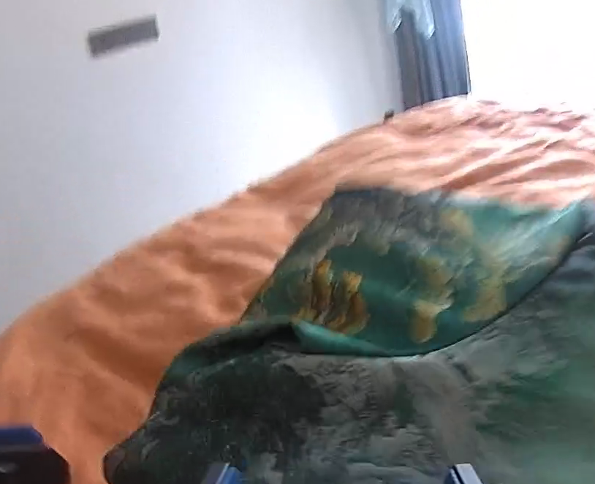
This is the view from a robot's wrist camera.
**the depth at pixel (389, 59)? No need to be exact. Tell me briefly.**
Pixel (389, 59) sits 224 cm from the camera.

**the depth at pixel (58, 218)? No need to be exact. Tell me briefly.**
Pixel (58, 218) sits 133 cm from the camera.

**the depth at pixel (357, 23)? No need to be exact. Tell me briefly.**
Pixel (357, 23) sits 202 cm from the camera.

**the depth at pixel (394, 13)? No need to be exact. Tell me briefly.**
Pixel (394, 13) sits 206 cm from the camera.

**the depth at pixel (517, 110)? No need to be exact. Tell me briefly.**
Pixel (517, 110) sits 88 cm from the camera.

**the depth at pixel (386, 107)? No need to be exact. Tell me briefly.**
Pixel (386, 107) sits 232 cm from the camera.

